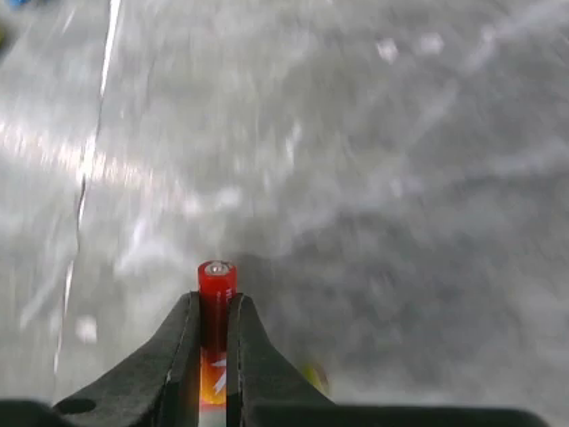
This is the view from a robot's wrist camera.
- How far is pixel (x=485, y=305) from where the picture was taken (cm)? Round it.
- 16 cm.
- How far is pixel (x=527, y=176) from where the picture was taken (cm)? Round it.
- 15 cm.
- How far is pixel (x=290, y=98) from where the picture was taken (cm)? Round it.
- 14 cm.
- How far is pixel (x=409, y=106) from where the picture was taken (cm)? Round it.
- 14 cm.
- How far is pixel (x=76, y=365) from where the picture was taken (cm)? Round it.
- 17 cm.
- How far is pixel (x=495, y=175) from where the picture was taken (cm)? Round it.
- 15 cm.
